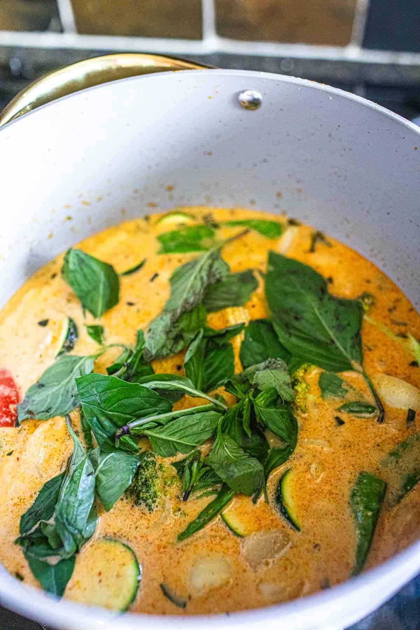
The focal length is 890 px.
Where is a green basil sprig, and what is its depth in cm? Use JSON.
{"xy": [315, 319], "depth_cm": 50.5}
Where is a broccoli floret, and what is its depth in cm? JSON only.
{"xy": [146, 482], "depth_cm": 43.9}
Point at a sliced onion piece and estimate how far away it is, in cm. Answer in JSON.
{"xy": [264, 547], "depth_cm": 42.6}
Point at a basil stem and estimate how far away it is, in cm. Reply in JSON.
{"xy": [162, 416], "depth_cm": 44.0}
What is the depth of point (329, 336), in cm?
49.8
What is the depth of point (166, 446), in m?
0.445
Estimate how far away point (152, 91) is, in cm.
50.7
